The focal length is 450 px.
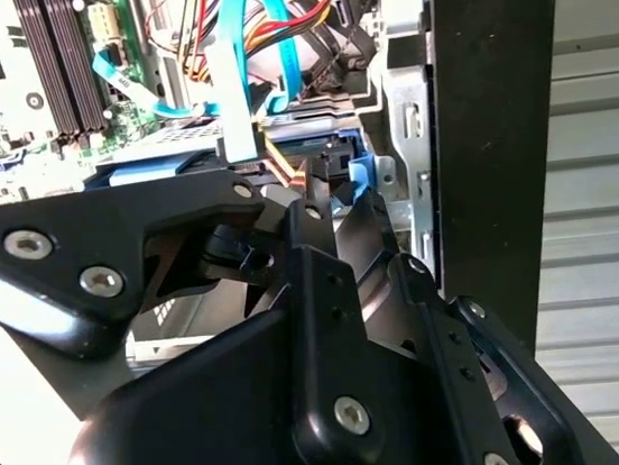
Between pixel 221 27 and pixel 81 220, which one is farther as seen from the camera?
pixel 221 27

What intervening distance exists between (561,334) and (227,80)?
366 mm

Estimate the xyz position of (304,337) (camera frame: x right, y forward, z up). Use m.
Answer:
(-0.001, 0.078, -0.018)

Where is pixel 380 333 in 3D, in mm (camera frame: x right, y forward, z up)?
(18, 110, -25)

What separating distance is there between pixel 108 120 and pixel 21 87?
0.206 ft

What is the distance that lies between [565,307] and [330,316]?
1.144 ft

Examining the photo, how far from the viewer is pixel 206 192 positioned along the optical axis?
106mm

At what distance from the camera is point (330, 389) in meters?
0.069

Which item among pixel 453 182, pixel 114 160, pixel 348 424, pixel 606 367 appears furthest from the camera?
pixel 606 367

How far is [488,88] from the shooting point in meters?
0.135

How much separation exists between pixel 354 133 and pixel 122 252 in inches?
4.44

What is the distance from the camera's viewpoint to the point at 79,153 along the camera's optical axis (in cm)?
30.4

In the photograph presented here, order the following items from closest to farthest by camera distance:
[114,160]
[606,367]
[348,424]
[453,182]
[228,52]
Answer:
[348,424], [228,52], [453,182], [114,160], [606,367]

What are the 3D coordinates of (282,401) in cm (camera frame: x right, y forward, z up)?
(-0.4, 7.0, -2.7)

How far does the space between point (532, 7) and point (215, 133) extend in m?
0.123

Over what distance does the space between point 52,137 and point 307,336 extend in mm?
302

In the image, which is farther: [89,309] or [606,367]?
[606,367]

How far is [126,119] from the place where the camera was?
0.296m

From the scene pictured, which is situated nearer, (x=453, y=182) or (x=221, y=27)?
(x=221, y=27)

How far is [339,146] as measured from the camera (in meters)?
0.170

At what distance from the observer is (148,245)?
0.289ft

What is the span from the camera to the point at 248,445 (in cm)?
6.1

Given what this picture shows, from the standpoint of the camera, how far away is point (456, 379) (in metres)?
0.084
